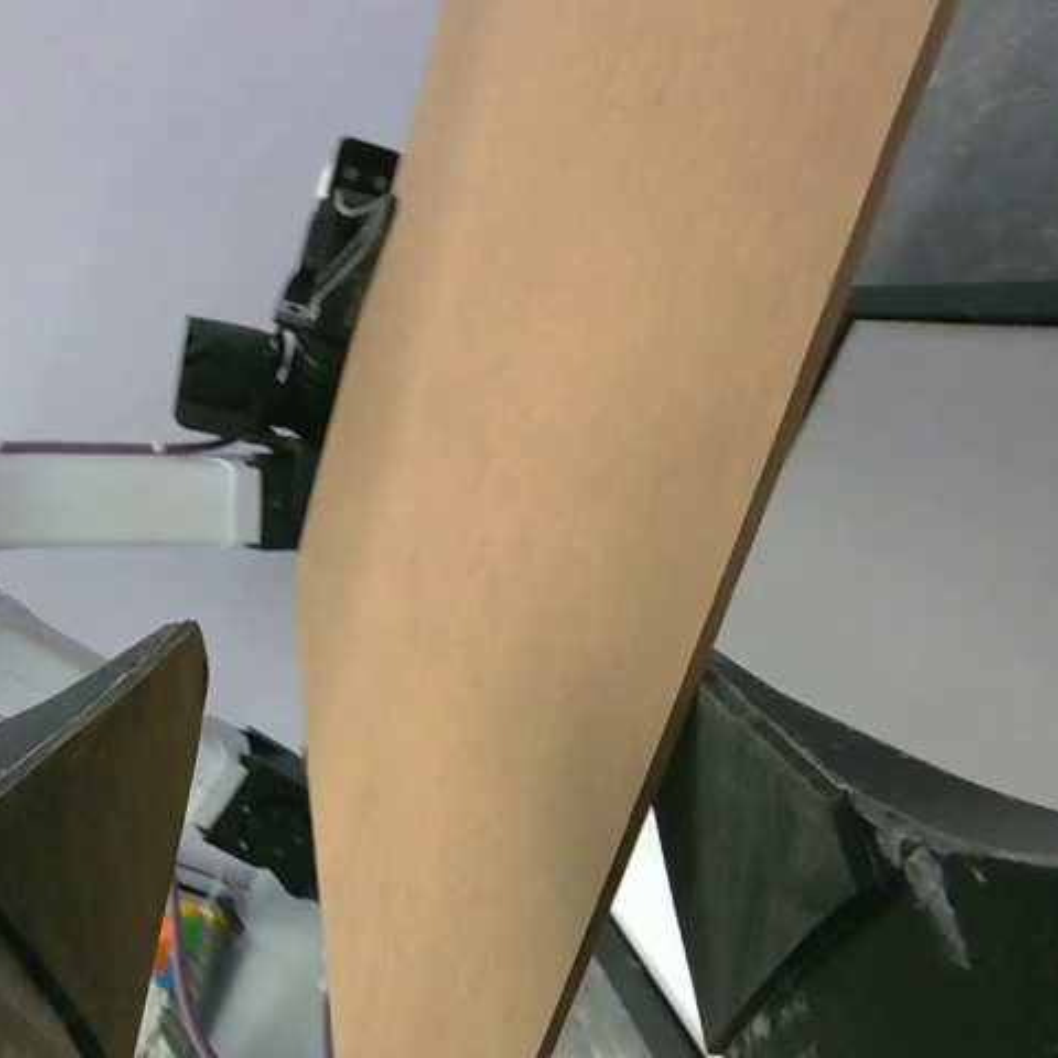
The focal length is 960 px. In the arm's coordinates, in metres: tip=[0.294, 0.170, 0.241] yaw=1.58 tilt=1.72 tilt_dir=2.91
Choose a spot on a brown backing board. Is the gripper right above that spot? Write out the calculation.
Brown backing board: at (649, 148)
Spot straight below the gripper: (509, 683)
Offset right in the image: about 0.073 m
Offset up in the image: about 0.038 m
Image right, in the arm's axes = (cos(yaw), sin(yaw)) = (cos(1.58), sin(1.58)) = (-0.009, 1.000)
Image up, in the arm's axes = (-sin(yaw), cos(yaw)) = (-1.000, -0.009)
Move = offset right * image right + offset up * image up = 0.073 * (-0.009, 1.000) + 0.038 * (-1.000, -0.009) = (-0.039, 0.073) m
New position = tip + move = (0.294, 0.170) + (-0.039, 0.073) = (0.255, 0.243) m
Distance to move = sqrt((-0.039)^2 + 0.073^2) = 0.083 m
Lined up (within 0.02 m)? 0.083 >= 0.02, so no
